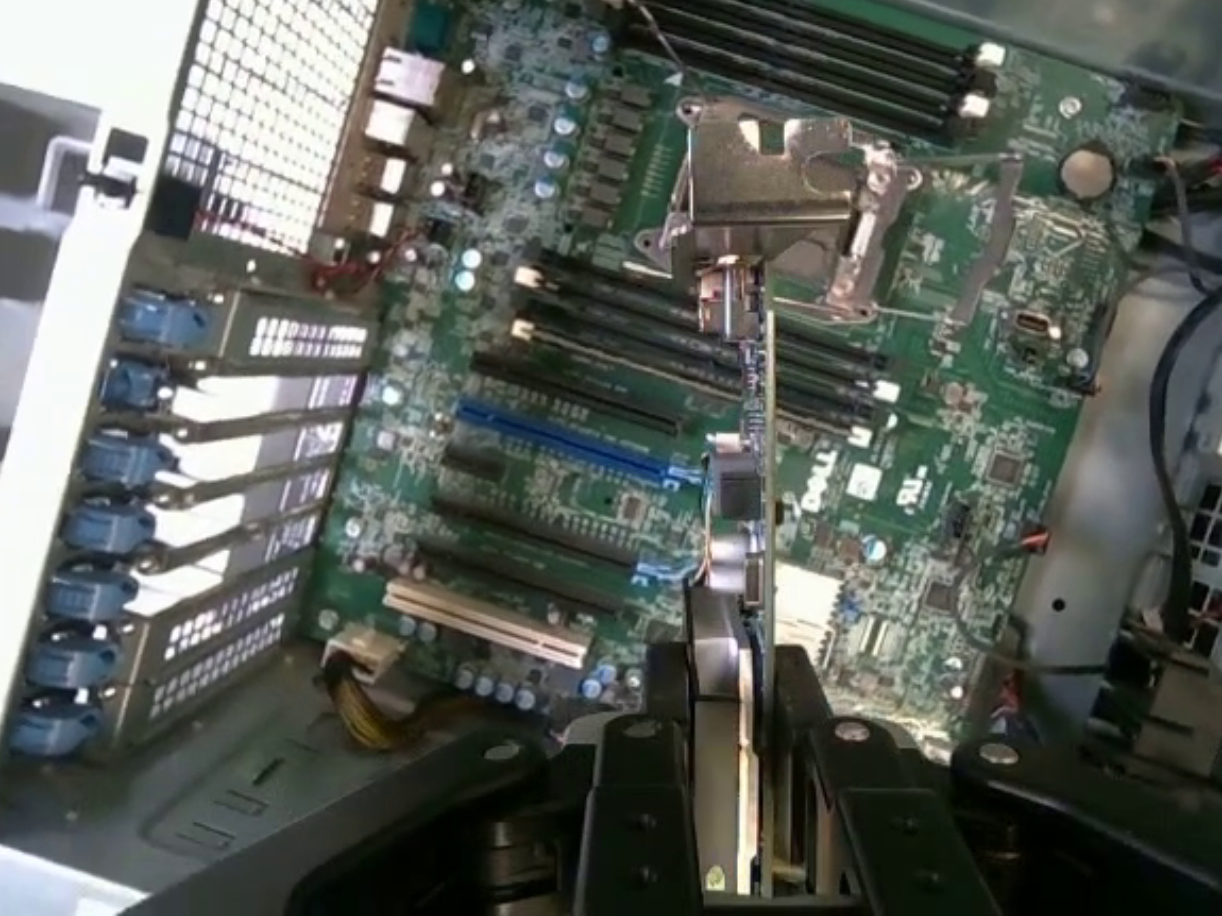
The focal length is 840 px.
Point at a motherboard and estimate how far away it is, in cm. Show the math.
Location: (517, 528)
Opposite edges: (389, 269), (1064, 458)
Size in the image = sqrt((1064 - 389)^2 + (458 - 269)^2) = 701 px
Actual size: about 28.6 cm
Distance = focal length * actual size / size in the image = 840 * 28.6 / 701 = 34.3 cm
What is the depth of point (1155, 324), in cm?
34.2
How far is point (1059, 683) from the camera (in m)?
0.345
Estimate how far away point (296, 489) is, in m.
0.322
